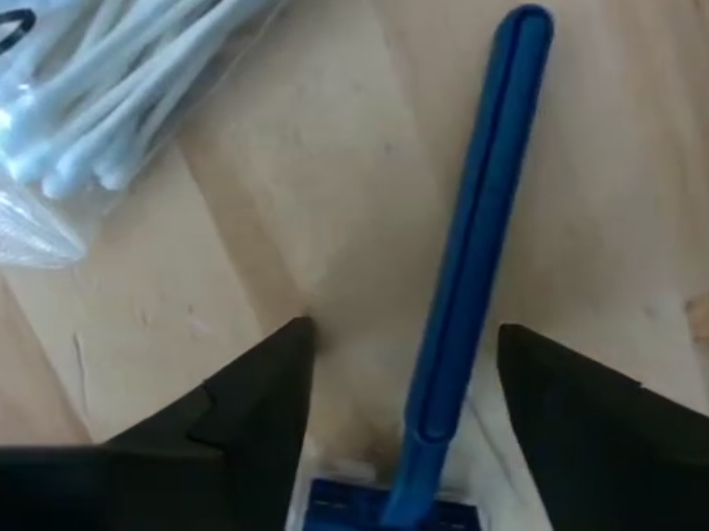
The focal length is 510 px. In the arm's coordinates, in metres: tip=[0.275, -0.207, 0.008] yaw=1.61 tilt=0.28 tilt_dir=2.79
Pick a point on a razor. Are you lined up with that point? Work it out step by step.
Razor: at (472, 236)
Going straight down, the gripper lands at: (407, 342)
Offset right in the image: about 0.010 m
Offset up in the image: about 0.024 m
Image right, in the arm's axes = (cos(yaw), sin(yaw)) = (cos(1.61), sin(1.61)) = (-0.039, 0.999)
Image up, in the arm's axes = (-sin(yaw), cos(yaw)) = (-0.999, -0.039)
Move = offset right * image right + offset up * image up = 0.010 * (-0.039, 0.999) + 0.024 * (-0.999, -0.039) = (-0.024, 0.009) m
Goal = tip + move = (0.275, -0.207) + (-0.024, 0.009) = (0.251, -0.198) m
Length of the move = sqrt((-0.024)^2 + 0.009^2) = 0.026 m
Lined up (within 0.02 m)? 0.026 >= 0.02, so no
